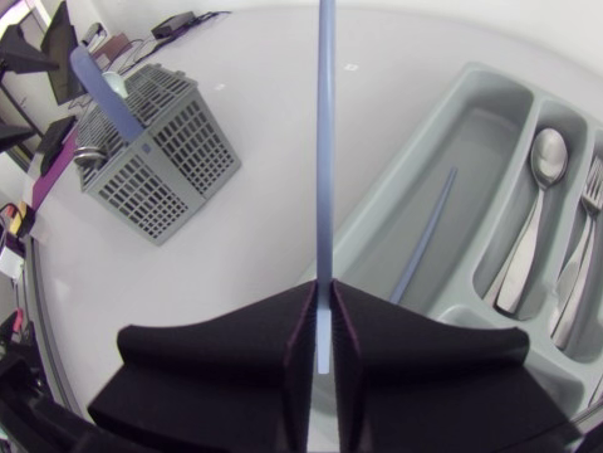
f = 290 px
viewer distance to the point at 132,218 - 0.255 m.
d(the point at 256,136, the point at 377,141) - 0.151 m.
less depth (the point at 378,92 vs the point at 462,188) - The point at 462,188.
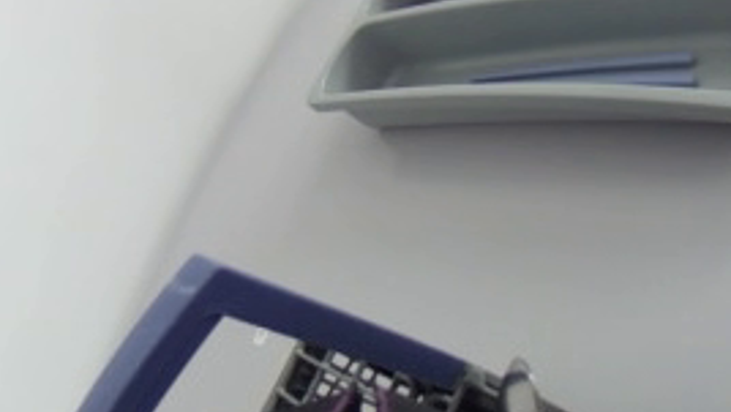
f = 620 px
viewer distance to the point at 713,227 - 0.267 m.
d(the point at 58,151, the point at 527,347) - 0.554 m.
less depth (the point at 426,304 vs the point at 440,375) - The point at 440,375.
